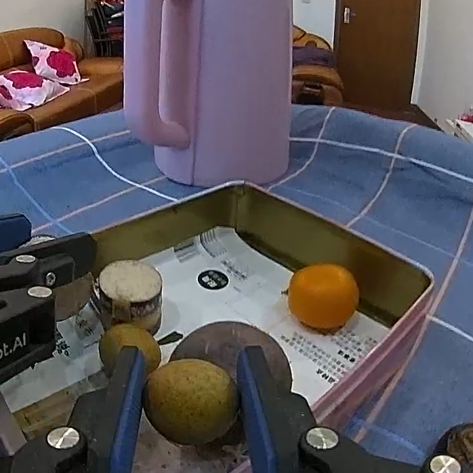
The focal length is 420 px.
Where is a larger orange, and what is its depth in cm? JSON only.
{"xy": [323, 293], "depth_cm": 20.3}
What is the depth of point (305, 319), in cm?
21.1
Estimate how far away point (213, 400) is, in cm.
10.7
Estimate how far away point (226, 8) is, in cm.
28.9
